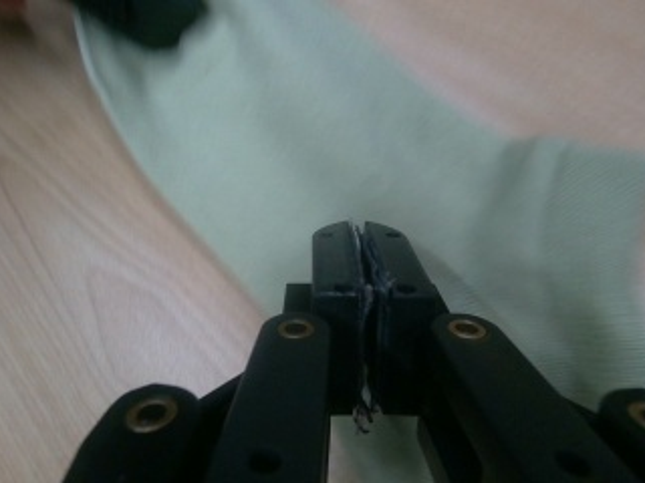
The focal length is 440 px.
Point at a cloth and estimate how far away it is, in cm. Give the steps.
Pixel: (289, 137)
Edges: (103, 102), (634, 256)
Size in the image = sqrt((634 - 103)^2 + (256 - 102)^2) = 553 px
Actual size ≈ 16.9 cm
Depth = focal length * actual size / size in the image = 440 * 16.9 / 553 = 13.4 cm
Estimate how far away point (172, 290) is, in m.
0.13
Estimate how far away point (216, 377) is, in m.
0.12
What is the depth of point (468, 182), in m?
0.12
